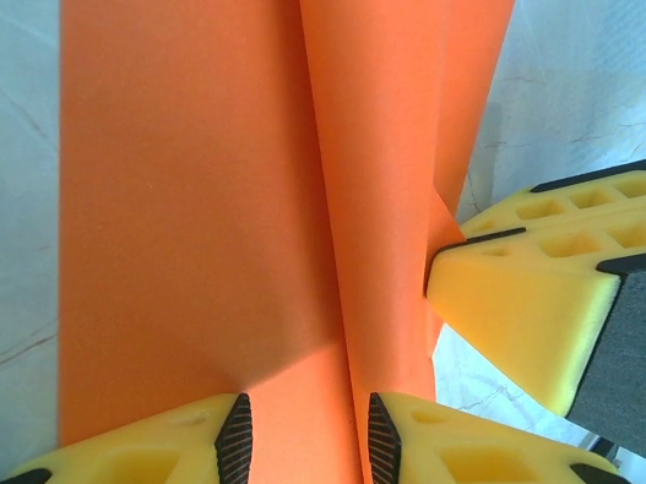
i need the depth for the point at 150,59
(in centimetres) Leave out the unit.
6
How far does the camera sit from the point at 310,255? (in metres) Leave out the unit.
0.09
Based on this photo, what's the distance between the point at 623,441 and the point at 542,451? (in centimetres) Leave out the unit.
5
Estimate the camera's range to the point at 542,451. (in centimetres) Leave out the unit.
7
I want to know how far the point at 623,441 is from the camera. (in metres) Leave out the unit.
0.11
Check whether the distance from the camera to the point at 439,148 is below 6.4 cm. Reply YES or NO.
NO
